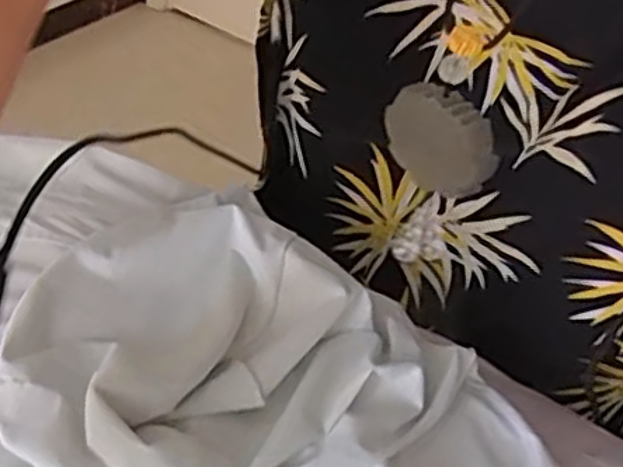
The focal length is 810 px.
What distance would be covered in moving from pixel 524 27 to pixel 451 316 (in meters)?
0.222

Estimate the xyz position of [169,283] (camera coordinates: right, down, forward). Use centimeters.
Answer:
(-9.2, 3.2, 51.3)

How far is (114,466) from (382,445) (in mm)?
146

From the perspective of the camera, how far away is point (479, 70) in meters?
0.553

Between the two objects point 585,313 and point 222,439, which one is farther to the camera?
point 585,313

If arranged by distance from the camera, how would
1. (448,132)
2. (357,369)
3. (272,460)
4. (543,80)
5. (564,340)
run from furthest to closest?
1. (564,340)
2. (543,80)
3. (357,369)
4. (272,460)
5. (448,132)

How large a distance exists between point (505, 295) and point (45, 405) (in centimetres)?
33.9

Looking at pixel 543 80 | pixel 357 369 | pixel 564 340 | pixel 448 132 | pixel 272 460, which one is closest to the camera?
pixel 448 132

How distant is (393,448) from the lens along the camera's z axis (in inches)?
17.58

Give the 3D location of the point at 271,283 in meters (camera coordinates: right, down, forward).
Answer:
(-0.026, 0.032, 0.520)

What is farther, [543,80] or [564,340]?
[564,340]

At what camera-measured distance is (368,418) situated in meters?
0.455

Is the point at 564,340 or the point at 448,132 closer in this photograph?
the point at 448,132

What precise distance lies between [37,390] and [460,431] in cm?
24.7

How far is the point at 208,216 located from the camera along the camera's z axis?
56.0 centimetres

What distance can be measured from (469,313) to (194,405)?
257 mm

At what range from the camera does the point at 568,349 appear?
58.3 cm

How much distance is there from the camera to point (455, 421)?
500 mm

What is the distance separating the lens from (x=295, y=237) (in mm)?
540

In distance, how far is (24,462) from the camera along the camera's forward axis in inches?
15.57

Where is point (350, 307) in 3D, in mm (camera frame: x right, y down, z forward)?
(22, 44, 492)

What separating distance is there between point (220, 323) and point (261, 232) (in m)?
0.078

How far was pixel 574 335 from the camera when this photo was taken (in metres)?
0.578
